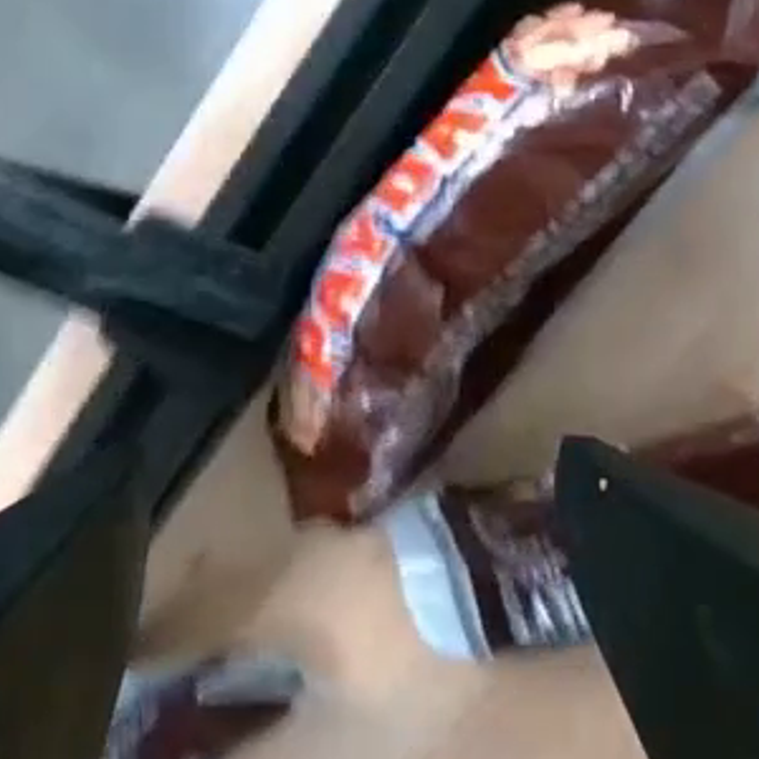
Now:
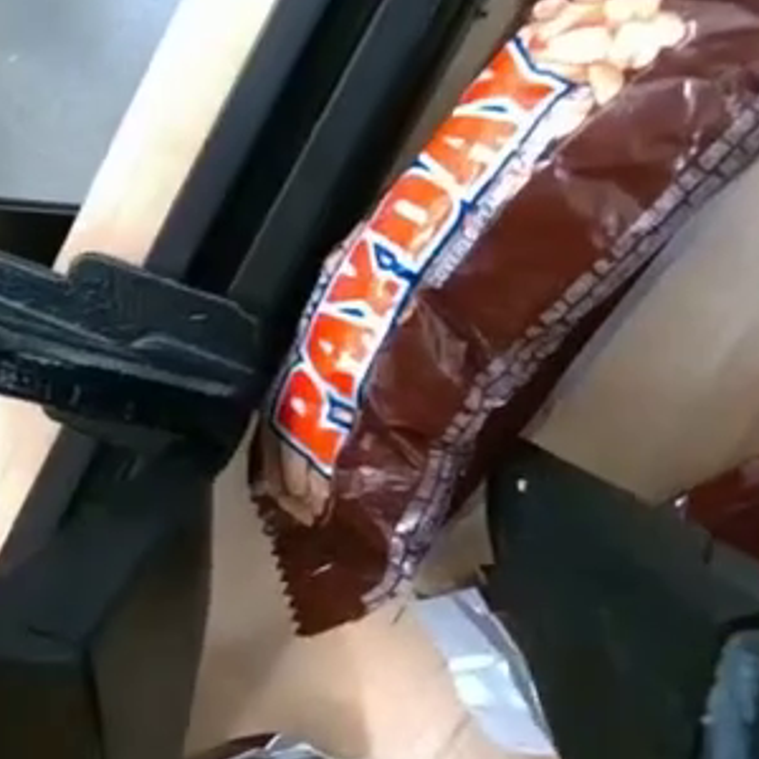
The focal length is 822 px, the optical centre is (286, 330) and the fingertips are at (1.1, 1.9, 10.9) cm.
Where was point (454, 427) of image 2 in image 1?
[431, 359]
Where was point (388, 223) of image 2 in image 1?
[387, 193]
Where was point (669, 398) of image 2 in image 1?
[633, 376]
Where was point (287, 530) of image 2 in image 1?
[294, 459]
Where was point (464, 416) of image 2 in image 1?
[440, 349]
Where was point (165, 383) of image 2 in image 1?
[204, 323]
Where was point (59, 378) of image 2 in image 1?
[122, 299]
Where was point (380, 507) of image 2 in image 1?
[366, 428]
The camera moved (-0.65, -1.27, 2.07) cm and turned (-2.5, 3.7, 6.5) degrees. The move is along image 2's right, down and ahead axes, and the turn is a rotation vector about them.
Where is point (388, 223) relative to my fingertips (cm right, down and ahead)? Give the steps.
Match in image 1: (387, 193)
Lens distortion: small
With the camera's turn undone = (387, 193) rotated by (2.5, -3.7, -6.5) degrees = (316, 149)
Shift in y = 149 − 223 = -74 px
Pixels from centre = 149 − 330 = -181 px
Depth = (focal length × move down − pixels from centre × move ahead) / shift = (822 × (-1.27) − (-181) × 2.07) / (-74) = (-1043.94 − (-374.67)) / (-74) = -669.27 / (-74) = 9.0 cm
Right of the camera = (x − centre x) × depth / focal length = (388 − 286) × 9.0 / 822 = 1.1 cm
Down from the camera = (y − centre y) × depth / focal length = (223 − 330) × 9.0 / 822 = -1.2 cm
Offset = (right, down, depth) − fingertips = (1.1, -1.2, 9.0) − (1.1, 1.9, 10.9) = (0.0, -3.1, -1.9) cm
Between the fingers? no
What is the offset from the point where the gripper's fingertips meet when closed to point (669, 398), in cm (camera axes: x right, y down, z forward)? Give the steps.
Match in image 1: (633, 376)
Lens distortion: small
With the camera's turn undone = (633, 376) rotated by (2.5, -3.7, -6.5) degrees = (573, 304)
Shift in x = 573 − 669 = -96 px
Pixels from centre = 573 − 286 = 287 px
Depth = (focal length × move right − pixels from centre × move ahead) / shift = (822 × (-0.65) − 287 × 2.07) / (-96) = (-534.3 − 594.09) / (-96) = -1128.39 / (-96) = 11.8 cm
Right of the camera = (x − centre x) × depth / focal length = (669 − 286) × 11.8 / 822 = 5.5 cm
Down from the camera = (y − centre y) × depth / focal length = (398 − 330) × 11.8 / 822 = 1.0 cm
Offset = (right, down, depth) − fingertips = (5.5, 1.0, 11.8) − (1.1, 1.9, 10.9) = (4.4, -0.9, 0.9) cm
Between the fingers? maybe
